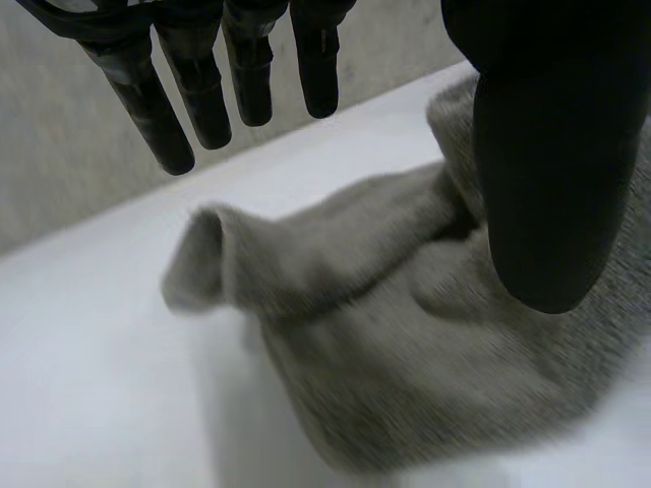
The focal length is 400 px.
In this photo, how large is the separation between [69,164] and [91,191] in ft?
0.172

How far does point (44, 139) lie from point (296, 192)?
0.443 m

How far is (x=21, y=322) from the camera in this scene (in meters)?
0.400

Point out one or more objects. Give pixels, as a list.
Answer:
- grey towel (407, 325)

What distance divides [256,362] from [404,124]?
0.436 m

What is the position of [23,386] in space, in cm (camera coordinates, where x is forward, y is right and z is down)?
(29.9, -22.8, 10.5)

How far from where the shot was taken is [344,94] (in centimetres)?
78.7

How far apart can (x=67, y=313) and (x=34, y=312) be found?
0.058 meters

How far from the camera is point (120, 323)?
333mm

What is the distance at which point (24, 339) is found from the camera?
1.203ft

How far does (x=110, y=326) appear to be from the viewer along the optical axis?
1.093ft

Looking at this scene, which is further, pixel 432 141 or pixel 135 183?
pixel 135 183

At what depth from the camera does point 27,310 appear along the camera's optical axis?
16.54 inches

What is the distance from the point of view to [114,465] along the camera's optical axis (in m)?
0.212

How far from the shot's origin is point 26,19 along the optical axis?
558 mm

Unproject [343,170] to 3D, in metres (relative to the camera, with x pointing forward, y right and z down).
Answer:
(0.482, 0.020, -0.093)

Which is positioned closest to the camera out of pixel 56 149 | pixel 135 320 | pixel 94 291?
pixel 135 320

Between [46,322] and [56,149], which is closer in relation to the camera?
[46,322]
